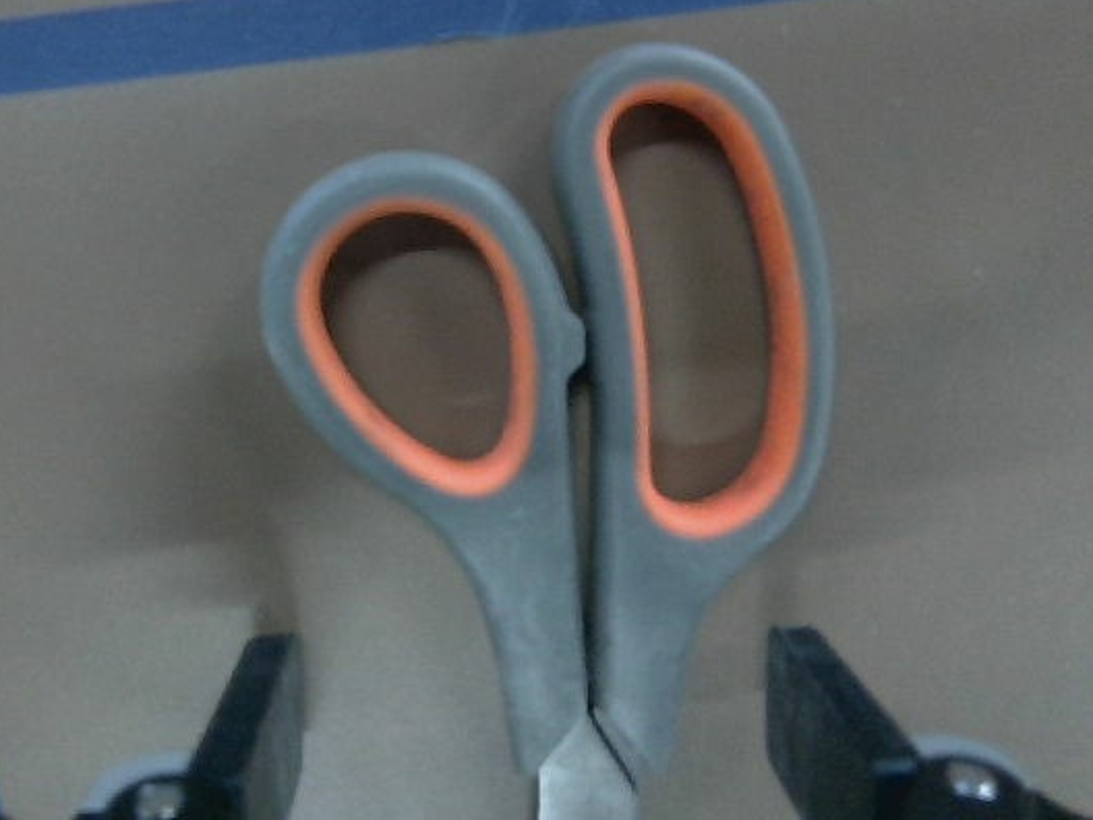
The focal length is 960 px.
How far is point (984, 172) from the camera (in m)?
0.143
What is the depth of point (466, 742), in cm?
15.2
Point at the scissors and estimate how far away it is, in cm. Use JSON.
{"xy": [593, 655], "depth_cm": 14.2}
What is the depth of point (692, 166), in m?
0.139
